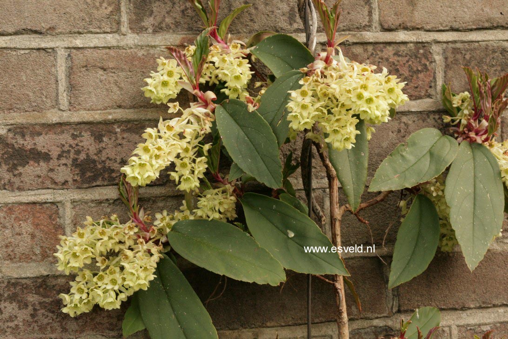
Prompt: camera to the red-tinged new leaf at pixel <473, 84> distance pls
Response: The camera sees the red-tinged new leaf at pixel <473, 84> at a depth of 61 cm.

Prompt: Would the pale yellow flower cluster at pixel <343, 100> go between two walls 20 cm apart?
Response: yes

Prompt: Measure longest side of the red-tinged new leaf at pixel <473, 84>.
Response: In the real world, the longest dimension of the red-tinged new leaf at pixel <473, 84> is about 4 cm.

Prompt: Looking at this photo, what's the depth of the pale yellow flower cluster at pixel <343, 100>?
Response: The distance from the camera to the pale yellow flower cluster at pixel <343, 100> is 52 cm.

